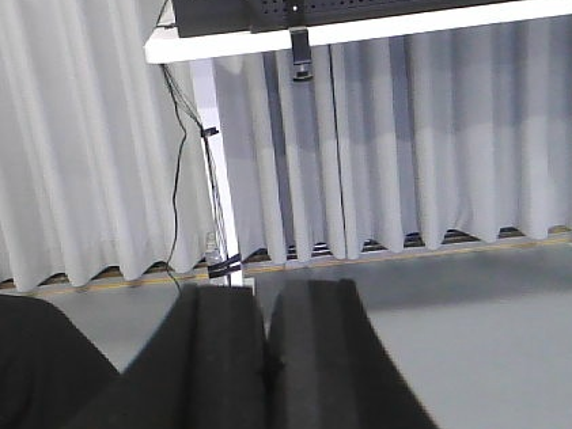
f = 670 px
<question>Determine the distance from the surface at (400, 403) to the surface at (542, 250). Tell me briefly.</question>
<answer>Looks like 2.08 meters.</answer>
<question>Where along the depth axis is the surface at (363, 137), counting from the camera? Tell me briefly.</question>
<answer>About 1.93 meters from the camera.</answer>
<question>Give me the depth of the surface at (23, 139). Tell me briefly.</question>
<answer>1.93 meters from the camera.</answer>
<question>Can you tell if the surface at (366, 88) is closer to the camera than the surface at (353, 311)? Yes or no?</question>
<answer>no</answer>
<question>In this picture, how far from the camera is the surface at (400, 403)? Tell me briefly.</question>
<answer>0.09 meters, roughly.</answer>
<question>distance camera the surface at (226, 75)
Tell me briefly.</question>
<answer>I'd estimate 1.84 meters.</answer>
